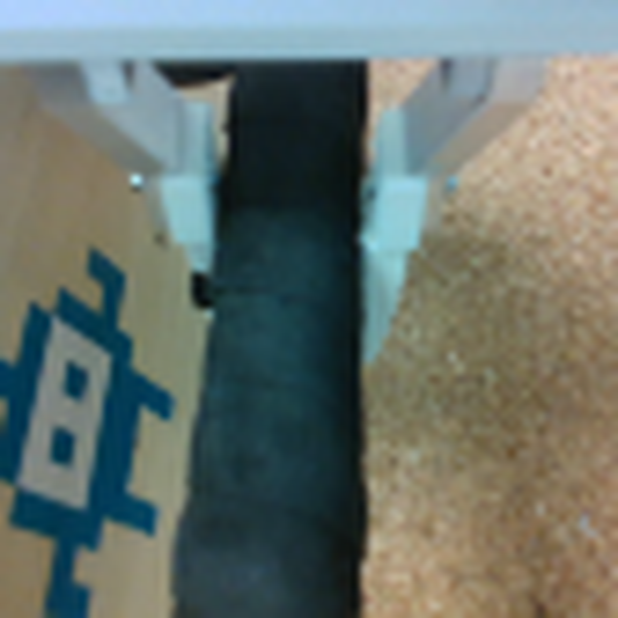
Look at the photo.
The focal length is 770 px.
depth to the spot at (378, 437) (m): 0.260
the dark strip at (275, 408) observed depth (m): 0.126
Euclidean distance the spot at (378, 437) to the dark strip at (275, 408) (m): 0.140
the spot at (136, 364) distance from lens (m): 0.211
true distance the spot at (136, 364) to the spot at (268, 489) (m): 0.100
